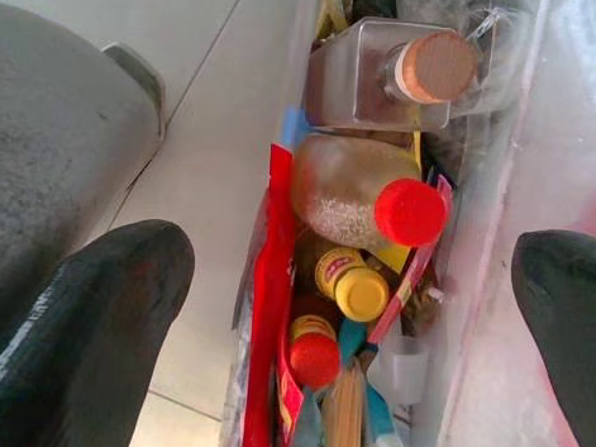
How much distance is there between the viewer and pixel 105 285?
2.62 inches

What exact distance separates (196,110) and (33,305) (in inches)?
21.84

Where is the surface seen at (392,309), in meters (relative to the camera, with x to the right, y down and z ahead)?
(0.061, 0.055, 0.330)

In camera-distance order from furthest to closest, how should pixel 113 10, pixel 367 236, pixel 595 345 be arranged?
1. pixel 113 10
2. pixel 367 236
3. pixel 595 345

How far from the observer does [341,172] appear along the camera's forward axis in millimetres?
300

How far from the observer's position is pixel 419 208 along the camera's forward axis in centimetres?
24.3

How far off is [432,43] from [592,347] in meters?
0.178

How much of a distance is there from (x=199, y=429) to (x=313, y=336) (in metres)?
0.467

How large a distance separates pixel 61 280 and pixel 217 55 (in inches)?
21.97

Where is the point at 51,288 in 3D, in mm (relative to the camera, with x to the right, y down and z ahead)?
(-32, 8, 66)

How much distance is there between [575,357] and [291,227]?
0.257 m

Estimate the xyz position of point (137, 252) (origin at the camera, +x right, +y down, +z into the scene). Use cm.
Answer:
(-2.4, 0.4, 7.5)

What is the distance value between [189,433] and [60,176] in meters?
0.687

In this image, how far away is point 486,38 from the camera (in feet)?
0.930

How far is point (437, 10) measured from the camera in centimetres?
30.7

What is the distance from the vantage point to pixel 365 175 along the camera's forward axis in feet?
0.955

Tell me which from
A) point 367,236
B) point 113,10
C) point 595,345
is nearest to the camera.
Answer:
point 595,345

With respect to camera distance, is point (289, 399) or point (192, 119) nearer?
point (289, 399)

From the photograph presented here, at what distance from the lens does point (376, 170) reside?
290 mm

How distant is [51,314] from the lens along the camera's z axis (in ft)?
0.203

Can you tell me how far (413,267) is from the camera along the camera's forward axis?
0.320 m

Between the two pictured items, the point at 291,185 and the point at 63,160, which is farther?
the point at 291,185

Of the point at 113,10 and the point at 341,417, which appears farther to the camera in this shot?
the point at 113,10
